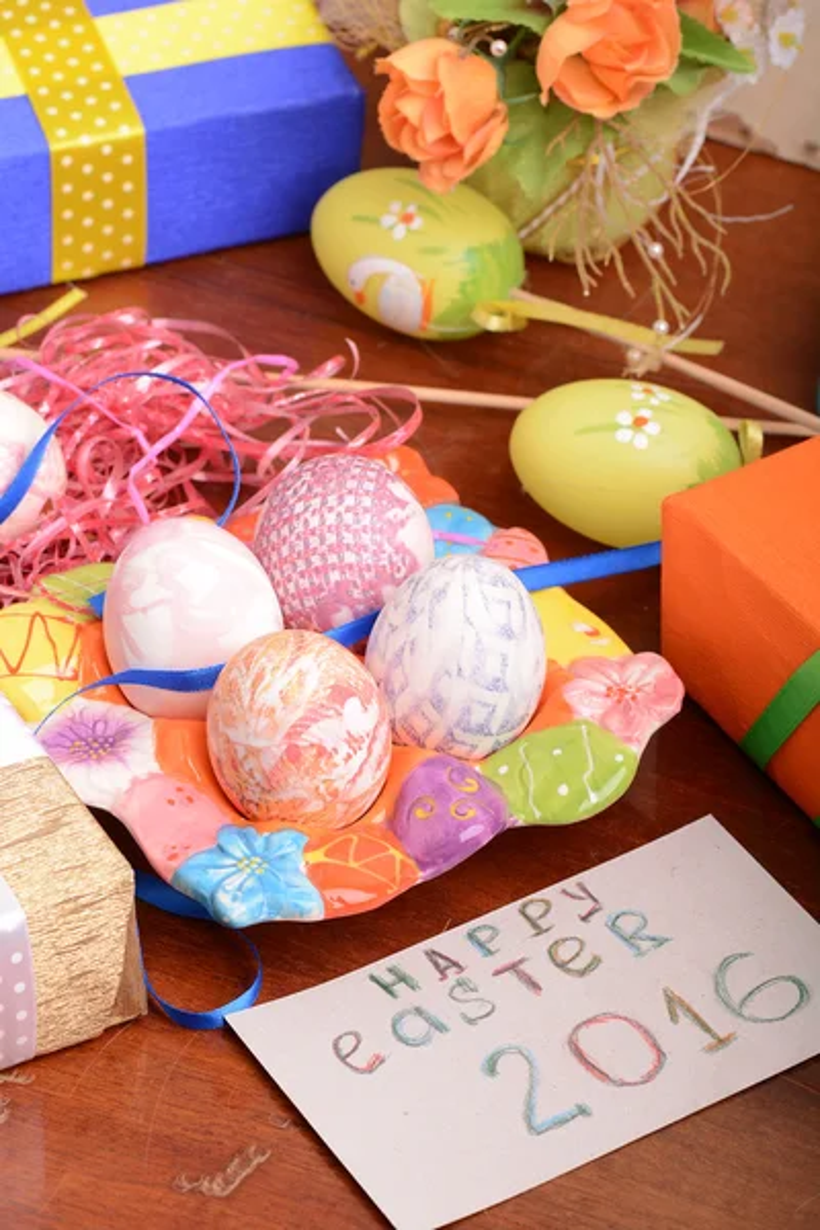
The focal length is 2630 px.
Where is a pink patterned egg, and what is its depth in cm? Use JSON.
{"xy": [183, 607], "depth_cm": 68.3}
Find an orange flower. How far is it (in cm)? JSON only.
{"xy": [441, 109], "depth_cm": 82.1}
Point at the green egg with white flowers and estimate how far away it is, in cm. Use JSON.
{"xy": [616, 454], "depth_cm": 77.6}
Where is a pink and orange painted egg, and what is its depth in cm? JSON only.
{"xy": [298, 732], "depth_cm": 65.7}
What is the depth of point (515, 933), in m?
0.687
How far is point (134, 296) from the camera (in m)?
0.889
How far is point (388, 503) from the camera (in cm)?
71.3
